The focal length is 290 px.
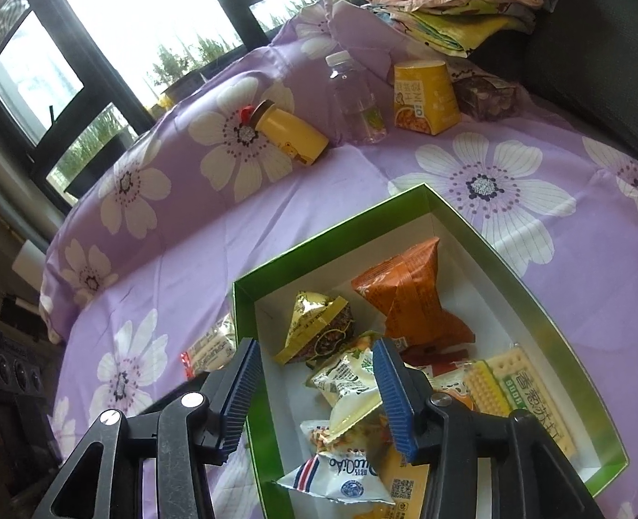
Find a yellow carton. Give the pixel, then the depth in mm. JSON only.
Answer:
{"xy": [423, 93], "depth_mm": 371}

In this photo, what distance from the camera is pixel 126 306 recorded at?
480 millimetres

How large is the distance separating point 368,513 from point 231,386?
149 mm

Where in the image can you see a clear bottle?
[358,97]

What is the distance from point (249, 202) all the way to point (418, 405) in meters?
0.48

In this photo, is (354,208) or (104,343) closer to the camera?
(354,208)

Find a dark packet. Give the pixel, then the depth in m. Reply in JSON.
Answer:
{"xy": [484, 93], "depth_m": 0.358}

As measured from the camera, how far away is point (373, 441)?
0.512ft

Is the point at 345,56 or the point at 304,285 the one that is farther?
the point at 345,56

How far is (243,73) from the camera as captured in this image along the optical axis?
511 millimetres

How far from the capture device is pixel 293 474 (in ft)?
0.49

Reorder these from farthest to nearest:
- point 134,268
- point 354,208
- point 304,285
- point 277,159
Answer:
point 134,268, point 277,159, point 354,208, point 304,285

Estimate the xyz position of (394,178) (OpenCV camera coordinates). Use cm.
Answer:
(10.1, -10.9, 37.1)

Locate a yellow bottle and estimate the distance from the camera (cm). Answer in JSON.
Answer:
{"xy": [292, 133], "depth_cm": 46.3}

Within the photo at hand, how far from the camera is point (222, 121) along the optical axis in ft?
1.62

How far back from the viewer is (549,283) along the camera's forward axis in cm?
20.7

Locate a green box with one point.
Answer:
(514,272)

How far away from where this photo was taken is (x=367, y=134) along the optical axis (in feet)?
1.50

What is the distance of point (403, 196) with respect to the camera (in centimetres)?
24.8

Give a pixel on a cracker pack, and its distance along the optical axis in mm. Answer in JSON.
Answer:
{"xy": [517, 385], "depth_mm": 147}

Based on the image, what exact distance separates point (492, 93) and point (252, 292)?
0.47 m

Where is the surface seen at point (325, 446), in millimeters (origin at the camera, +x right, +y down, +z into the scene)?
(4, 119, 159)

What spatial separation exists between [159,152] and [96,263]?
359mm
